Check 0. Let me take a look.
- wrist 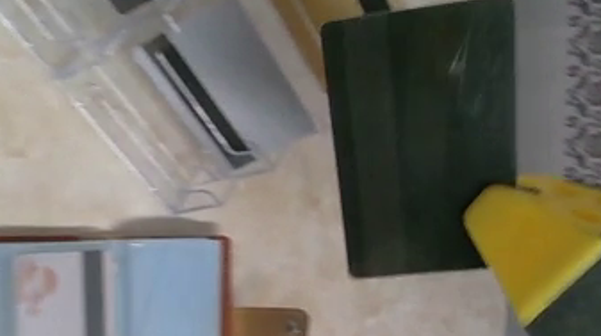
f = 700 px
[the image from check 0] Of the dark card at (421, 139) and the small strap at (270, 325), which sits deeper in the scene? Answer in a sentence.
Between the dark card at (421, 139) and the small strap at (270, 325), the object deeper in the scene is the small strap.
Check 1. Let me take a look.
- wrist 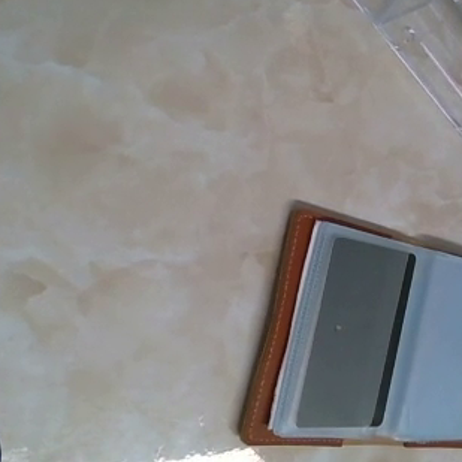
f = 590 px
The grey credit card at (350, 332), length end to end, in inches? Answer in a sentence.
The object referred to as the grey credit card at (350, 332) is roughly 3.4 inches long.
